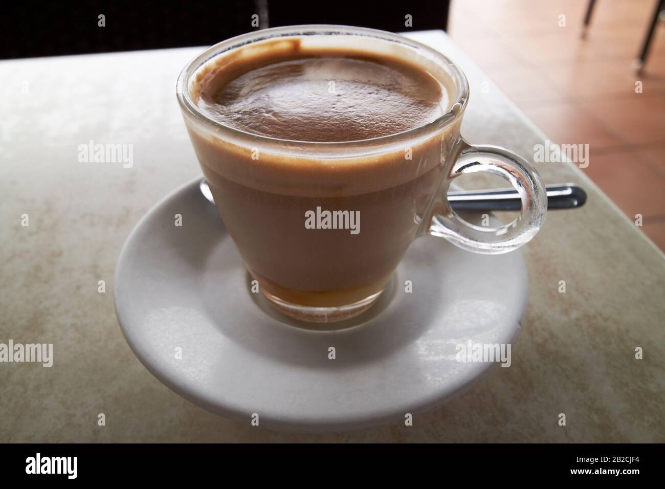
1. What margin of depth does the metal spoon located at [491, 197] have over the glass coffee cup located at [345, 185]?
approx. 2.6 inches
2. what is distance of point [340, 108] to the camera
approx. 10.8 inches
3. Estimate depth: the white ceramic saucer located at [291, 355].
approx. 10.3 inches
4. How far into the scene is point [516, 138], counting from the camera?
approx. 15.6 inches
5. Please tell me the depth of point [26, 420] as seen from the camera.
approx. 10.2 inches
